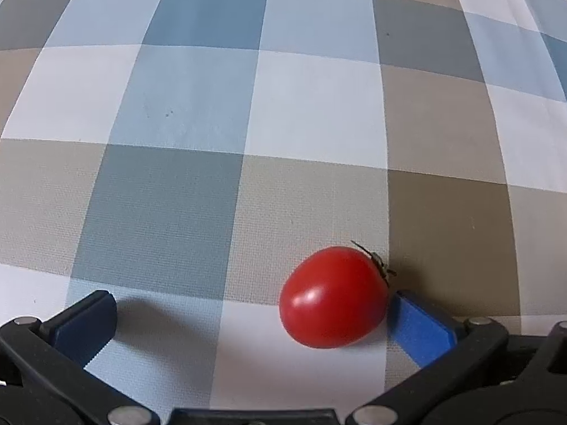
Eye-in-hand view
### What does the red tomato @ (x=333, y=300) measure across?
4 cm

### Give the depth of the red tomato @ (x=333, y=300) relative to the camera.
13 cm

